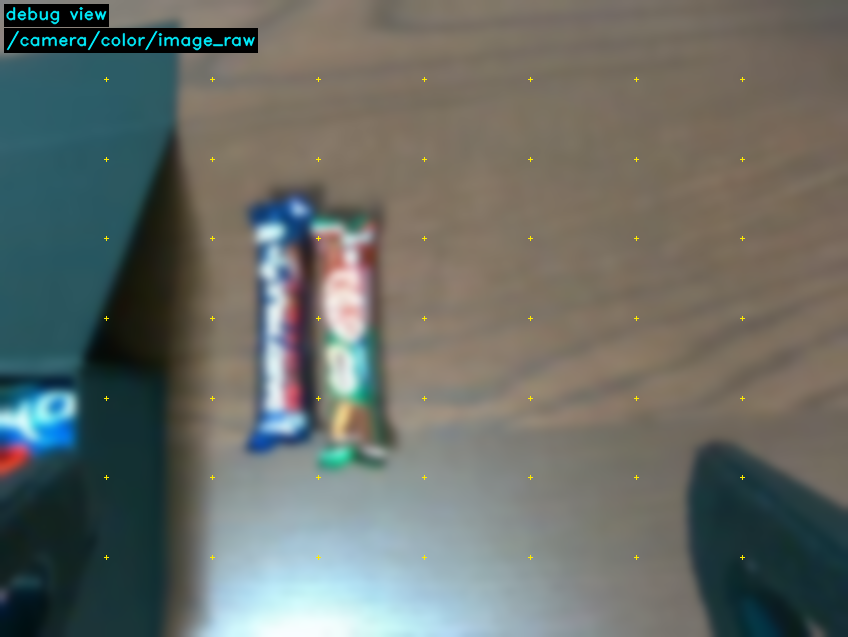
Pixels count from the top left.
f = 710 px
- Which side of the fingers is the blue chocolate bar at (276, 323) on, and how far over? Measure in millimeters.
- left 60 millimetres
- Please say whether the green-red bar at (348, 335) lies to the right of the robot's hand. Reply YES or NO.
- NO
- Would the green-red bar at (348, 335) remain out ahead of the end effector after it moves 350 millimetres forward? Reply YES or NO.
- NO
